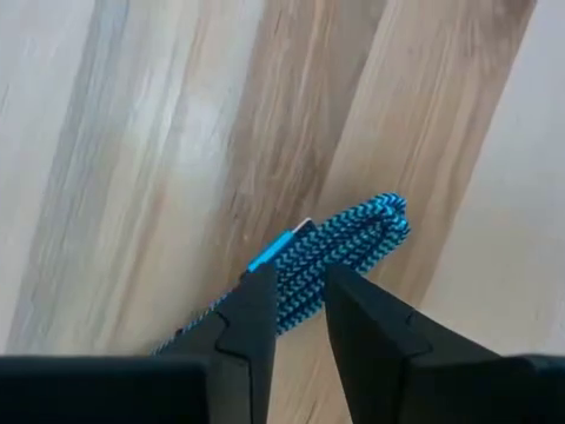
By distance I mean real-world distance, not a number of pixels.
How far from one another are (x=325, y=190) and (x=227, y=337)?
72mm

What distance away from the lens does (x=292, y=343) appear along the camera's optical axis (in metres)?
0.130

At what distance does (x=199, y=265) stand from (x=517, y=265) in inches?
4.16

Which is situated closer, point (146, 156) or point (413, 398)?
point (413, 398)

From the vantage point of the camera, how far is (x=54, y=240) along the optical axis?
127 millimetres

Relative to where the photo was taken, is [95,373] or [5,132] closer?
[95,373]

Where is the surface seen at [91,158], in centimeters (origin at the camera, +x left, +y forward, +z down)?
(6.4, 12.4, -1.8)

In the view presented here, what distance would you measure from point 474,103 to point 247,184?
0.077 metres

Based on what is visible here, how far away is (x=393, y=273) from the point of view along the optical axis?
5.05 inches

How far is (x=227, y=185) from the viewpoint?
0.412 feet

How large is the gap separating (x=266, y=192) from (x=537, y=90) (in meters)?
0.092

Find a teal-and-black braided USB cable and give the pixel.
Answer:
(347,239)

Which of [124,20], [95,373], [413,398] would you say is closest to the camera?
[95,373]

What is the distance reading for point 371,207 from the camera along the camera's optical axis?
113 mm

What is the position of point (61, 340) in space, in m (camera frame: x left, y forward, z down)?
(0.078, 0.130, 0.045)

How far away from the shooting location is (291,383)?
131 millimetres

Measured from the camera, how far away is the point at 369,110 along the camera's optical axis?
0.124 metres

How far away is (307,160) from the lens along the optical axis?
0.410 feet
